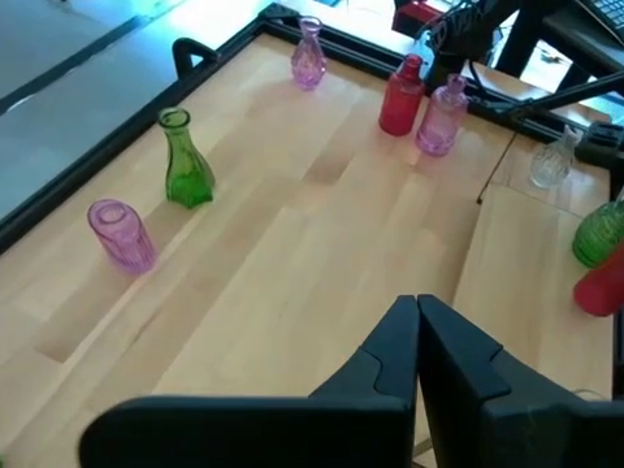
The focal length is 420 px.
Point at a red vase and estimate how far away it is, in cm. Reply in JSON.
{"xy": [406, 86], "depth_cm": 66.0}
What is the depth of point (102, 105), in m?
1.77
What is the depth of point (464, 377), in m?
0.07
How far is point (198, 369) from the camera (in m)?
0.45
